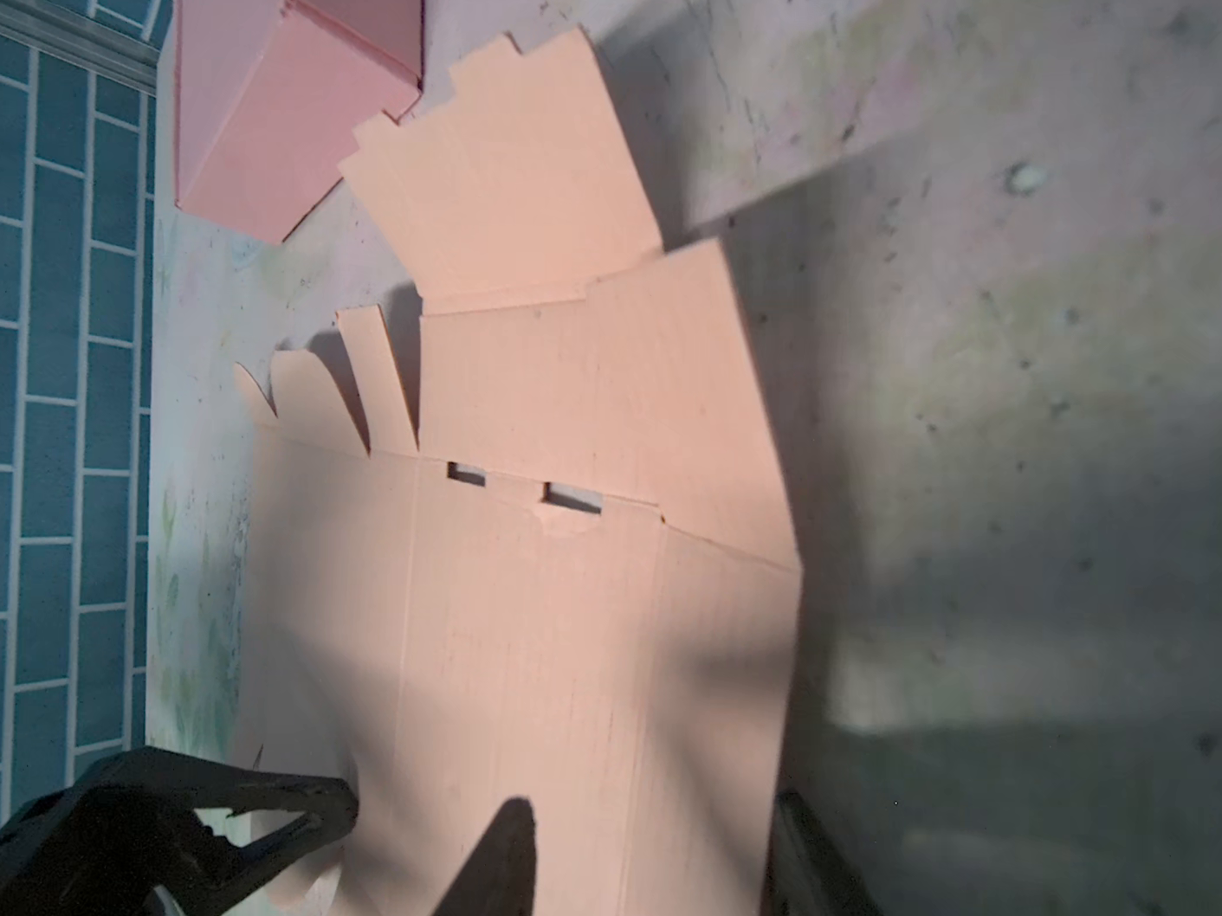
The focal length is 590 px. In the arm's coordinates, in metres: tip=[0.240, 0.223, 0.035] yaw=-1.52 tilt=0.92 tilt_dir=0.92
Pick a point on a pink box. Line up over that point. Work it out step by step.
Pink box: at (294, 22)
Going straight down, the gripper lands at: (706, 792)
Error right in the image ≈ -0.114 m
Error up in the image ≈ 0.183 m
Image right, in the arm's axes = (cos(yaw), sin(yaw)) = (cos(-1.52), sin(-1.52)) = (0.051, -0.999)
Image up, in the arm's axes = (-sin(yaw), cos(yaw)) = (0.999, 0.051)
Move = error right · image right + error up · image up = -0.114 · (0.051, -0.999) + 0.183 · (0.999, 0.051) = (0.177, 0.123) m
Goal = tip + move = (0.240, 0.223) + (0.177, 0.123) = (0.417, 0.346) m
Length of the move = √(0.177² + 0.123²) = 0.216 m
Lined up before the move (within 0.02 m)? 0.216 ≥ 0.02, so no
